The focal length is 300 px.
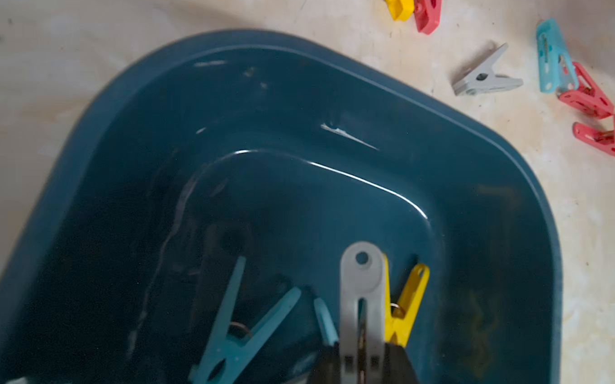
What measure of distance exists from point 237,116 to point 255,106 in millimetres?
11

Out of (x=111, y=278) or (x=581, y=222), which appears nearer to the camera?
(x=111, y=278)

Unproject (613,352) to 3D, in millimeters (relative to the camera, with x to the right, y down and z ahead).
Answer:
(231, 115, 195)

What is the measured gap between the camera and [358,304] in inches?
3.18

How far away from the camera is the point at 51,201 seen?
2.92 inches

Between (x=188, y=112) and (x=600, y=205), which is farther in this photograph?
(x=600, y=205)

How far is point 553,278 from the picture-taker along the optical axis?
107 mm

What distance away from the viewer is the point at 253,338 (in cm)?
13.1

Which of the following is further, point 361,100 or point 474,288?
point 474,288

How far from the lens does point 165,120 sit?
10.0cm

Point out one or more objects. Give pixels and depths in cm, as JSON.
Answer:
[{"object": "grey clothespin", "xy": [361, 292], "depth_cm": 7.9}, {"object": "light blue clothespin", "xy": [231, 358], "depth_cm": 12.7}, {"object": "yellow clothespin", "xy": [407, 307], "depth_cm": 14.8}]

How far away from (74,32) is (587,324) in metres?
0.337

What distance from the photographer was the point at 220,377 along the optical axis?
0.126m

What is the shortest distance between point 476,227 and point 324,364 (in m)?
0.102

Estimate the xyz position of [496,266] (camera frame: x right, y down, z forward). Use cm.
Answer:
(9.0, 3.3, 13.2)

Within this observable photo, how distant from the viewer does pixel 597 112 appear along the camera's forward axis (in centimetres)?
21.3

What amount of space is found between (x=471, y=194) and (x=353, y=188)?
0.057m

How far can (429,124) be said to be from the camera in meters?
0.108
